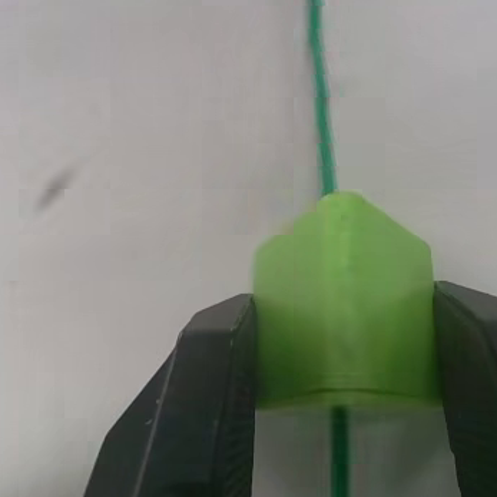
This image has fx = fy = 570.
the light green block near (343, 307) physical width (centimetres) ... 2.9
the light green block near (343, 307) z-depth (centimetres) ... 8.1
